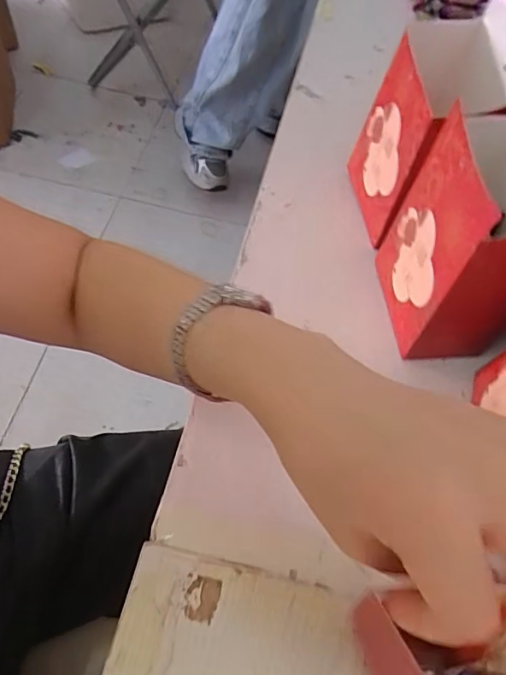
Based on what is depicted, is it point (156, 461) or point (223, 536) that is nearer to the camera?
point (223, 536)

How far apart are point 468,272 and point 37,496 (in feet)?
1.446

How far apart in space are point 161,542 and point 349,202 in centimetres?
34.1

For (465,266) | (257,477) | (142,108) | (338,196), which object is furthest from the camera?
(142,108)

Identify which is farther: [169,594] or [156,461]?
[156,461]

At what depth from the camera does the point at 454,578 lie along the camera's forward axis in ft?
0.481

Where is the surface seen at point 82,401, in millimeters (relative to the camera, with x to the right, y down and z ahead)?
(-422, 166, 1219)

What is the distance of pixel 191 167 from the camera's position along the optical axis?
56.55 inches

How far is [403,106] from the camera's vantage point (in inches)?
15.52

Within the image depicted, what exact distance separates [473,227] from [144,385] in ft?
3.151

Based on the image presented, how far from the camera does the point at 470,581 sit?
0.146 meters

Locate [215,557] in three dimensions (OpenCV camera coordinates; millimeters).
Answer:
(-24, 140, 303)

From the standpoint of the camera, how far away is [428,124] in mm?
364

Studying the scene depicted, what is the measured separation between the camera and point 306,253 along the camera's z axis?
0.478 meters

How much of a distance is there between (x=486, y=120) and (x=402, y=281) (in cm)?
11.1

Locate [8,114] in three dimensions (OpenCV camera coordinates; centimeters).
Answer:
(-73.0, -64.4, 157.0)

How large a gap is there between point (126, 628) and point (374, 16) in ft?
2.326

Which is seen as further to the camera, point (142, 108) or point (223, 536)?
point (142, 108)

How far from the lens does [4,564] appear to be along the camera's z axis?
1.447ft

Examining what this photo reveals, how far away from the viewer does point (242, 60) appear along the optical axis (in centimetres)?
127.6

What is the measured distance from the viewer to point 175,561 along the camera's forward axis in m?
0.299

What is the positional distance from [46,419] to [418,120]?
1.092m

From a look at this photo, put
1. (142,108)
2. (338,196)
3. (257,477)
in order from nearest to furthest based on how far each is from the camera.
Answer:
(257,477)
(338,196)
(142,108)
